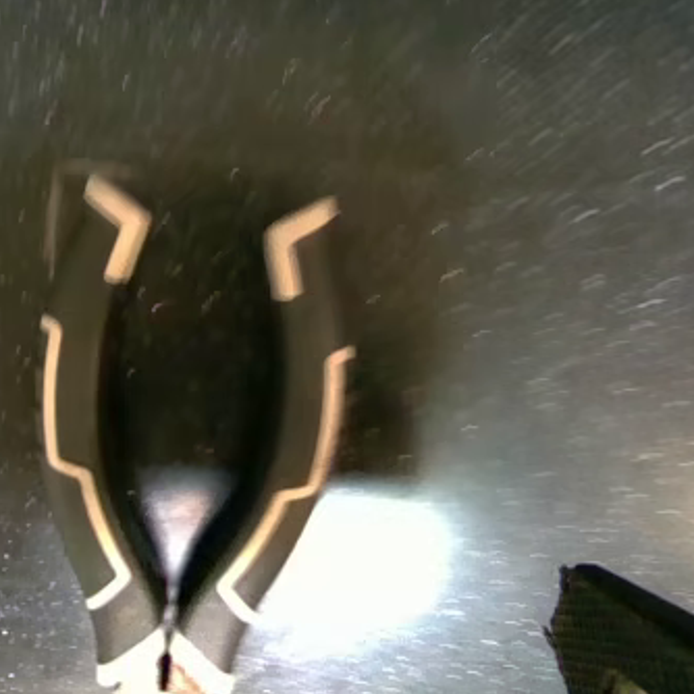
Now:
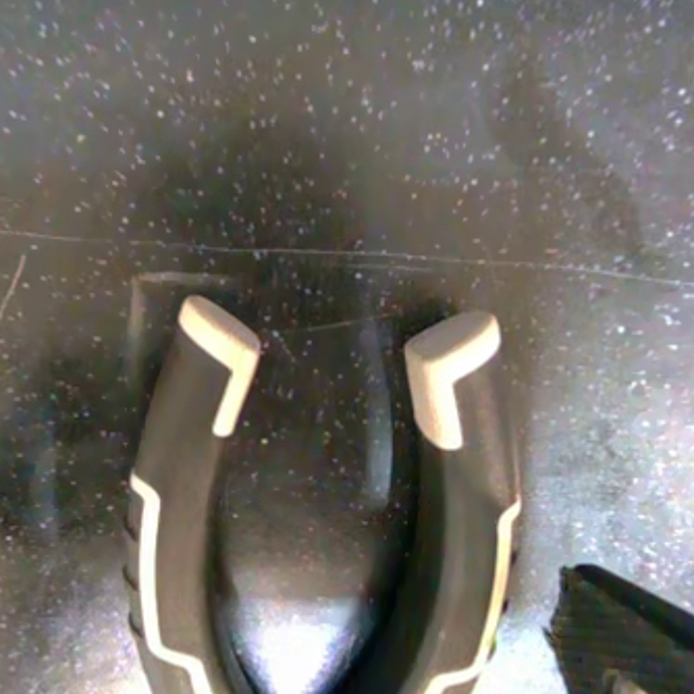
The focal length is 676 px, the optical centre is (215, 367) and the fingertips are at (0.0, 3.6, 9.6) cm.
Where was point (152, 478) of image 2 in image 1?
[57, 316]
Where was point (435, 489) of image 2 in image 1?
[280, 338]
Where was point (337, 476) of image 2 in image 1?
[212, 342]
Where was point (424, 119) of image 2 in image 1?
[287, 49]
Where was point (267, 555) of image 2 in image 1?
[159, 413]
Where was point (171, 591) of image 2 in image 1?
[68, 411]
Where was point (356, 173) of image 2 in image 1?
[232, 89]
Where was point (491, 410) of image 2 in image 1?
[324, 271]
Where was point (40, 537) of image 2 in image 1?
out of view
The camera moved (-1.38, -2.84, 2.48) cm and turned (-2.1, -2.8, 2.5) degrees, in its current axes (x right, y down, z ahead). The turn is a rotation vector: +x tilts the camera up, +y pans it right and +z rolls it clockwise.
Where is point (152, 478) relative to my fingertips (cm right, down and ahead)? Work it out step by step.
Same point in image 1: (57, 316)
Lens distortion: small
Without the rotation = (57, 316) rotated by (2.1, 2.8, -2.5) degrees = (88, 298)
Shift in y = 298 - 478 = -180 px
Pixels from centre = 298 - 367 = -69 px
Depth = (focal length * move down - pixels from centre * move ahead) / shift = (676 * (-2.84) - (-69) * 2.48) / (-180) = (-1919.84 - (-171.12)) / (-180) = -1748.72 / (-180) = 9.7 cm
Right of the camera = (x - centre x) * depth / focal length = (152 - 215) * 9.7 / 676 = -0.9 cm
Down from the camera = (y - centre y) * depth / focal length = (478 - 367) * 9.7 / 676 = 1.6 cm
From the fingertips = (right, down, depth) - fingertips = (-0.9, 1.6, 9.7) - (0.0, 3.6, 9.6) = (-0.9, -2.0, 0.1) cm
If I closed now, would that point be between the fingertips? maybe
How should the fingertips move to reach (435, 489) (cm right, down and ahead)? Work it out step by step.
Same point in image 1: (280, 338)
Lens distortion: small
Without the rotation = (280, 338) rotated by (2.1, 2.8, -2.5) degrees = (312, 309)
Shift in y = 309 - 489 = -180 px
Pixels from centre = 309 - 367 = -58 px
Depth = (focal length * move down - pixels from centre * move ahead) / shift = (676 * (-2.84) - (-58) * 2.48) / (-180) = (-1919.84 - (-143.84)) / (-180) = -1776 / (-180) = 9.9 cm
Right of the camera = (x - centre x) * depth / focal length = (435 - 215) * 9.9 / 676 = 3.2 cm
Down from the camera = (y - centre y) * depth / focal length = (489 - 367) * 9.9 / 676 = 1.8 cm
From the fingertips = (right, down, depth) - fingertips = (3.2, 1.8, 9.9) - (0.0, 3.6, 9.6) = (3.2, -1.8, 0.3) cm
If I closed now, would that point be between the fingertips? maybe
